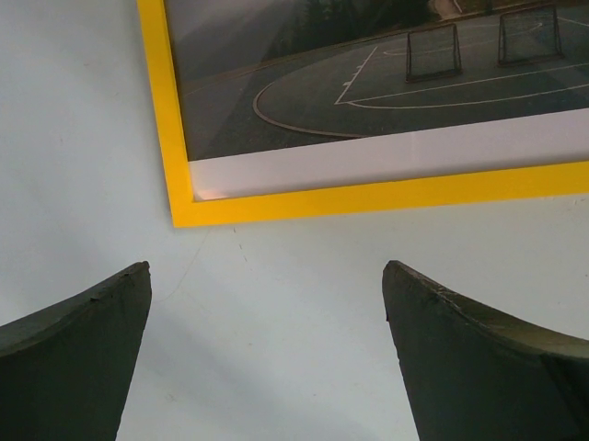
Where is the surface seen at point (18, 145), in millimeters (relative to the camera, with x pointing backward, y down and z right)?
(-381, -76, -279)

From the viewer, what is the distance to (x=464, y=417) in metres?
0.091

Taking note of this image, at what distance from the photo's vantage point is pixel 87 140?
361mm

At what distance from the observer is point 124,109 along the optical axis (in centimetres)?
34.7

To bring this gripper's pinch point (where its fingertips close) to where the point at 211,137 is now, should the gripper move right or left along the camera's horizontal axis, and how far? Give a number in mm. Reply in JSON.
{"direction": "left", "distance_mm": 59}

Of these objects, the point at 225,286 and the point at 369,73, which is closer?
the point at 369,73

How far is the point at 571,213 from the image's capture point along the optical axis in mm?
284

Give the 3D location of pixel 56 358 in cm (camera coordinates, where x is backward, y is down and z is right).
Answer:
(-8.1, 3.0, -5.1)

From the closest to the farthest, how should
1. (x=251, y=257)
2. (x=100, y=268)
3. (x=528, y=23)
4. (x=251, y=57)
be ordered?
(x=528, y=23) → (x=251, y=57) → (x=251, y=257) → (x=100, y=268)

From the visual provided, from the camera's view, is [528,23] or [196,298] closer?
[528,23]

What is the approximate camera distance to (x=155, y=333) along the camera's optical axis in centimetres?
38.1

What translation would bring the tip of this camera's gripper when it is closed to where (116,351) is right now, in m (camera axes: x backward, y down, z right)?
(0.036, 0.020, -0.041)

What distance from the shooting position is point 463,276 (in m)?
0.307

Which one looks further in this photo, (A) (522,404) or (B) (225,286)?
(B) (225,286)

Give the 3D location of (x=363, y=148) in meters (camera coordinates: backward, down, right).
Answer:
(-0.306, -0.055, 0.052)

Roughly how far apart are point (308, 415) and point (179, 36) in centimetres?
34.9

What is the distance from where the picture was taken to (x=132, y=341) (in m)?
0.127

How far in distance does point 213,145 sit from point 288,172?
2.68 inches

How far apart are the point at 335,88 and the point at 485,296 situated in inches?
7.60

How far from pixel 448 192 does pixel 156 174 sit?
244 mm

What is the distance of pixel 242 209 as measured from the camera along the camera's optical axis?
0.335m

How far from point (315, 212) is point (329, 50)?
0.124 metres

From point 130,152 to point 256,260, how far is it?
6.00 inches

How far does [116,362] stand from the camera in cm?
11.3

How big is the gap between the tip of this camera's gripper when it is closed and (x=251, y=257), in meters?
0.197

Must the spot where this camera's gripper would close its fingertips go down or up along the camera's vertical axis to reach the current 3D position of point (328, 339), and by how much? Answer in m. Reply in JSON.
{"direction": "down", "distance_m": 0.083}

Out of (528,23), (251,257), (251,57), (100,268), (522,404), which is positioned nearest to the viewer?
(522,404)
